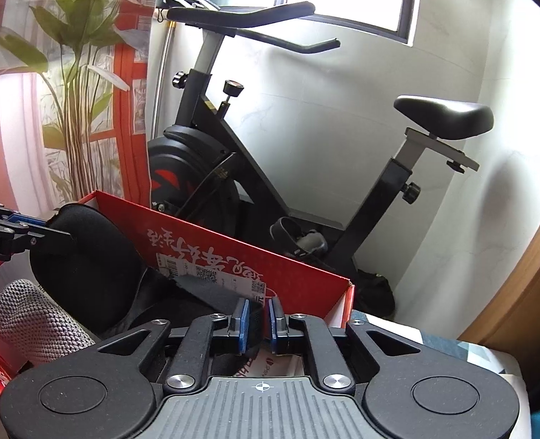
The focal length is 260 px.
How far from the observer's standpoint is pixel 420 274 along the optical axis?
2.698 ft

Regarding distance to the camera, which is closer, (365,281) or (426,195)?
(426,195)

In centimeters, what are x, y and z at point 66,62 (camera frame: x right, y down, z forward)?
(-38.8, -32.0, 33.4)

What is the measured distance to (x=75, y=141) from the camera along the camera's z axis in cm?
44.0

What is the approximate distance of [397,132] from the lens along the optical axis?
0.782 meters

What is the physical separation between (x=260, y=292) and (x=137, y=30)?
637mm

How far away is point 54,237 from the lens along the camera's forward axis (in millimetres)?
147

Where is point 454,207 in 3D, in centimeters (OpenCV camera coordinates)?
(58.1, -4.9, 69.3)

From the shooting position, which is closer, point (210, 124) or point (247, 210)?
point (210, 124)

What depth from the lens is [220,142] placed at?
0.723 m

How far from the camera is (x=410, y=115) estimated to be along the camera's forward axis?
51.4cm

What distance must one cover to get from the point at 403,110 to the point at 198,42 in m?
0.791

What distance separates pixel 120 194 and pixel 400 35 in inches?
42.06

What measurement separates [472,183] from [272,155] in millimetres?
704

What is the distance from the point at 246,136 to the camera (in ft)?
3.264

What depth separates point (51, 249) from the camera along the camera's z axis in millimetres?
147

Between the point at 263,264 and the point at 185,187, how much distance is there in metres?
0.641

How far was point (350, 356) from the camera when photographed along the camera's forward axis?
7.6cm

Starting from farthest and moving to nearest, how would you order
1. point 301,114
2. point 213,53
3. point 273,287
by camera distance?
1. point 301,114
2. point 213,53
3. point 273,287

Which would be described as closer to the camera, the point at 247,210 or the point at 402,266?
the point at 247,210

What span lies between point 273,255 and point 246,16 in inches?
15.79

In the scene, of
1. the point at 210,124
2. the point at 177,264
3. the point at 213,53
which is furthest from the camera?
the point at 210,124

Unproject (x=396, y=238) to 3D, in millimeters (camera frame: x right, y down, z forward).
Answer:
(493, 67, 952)
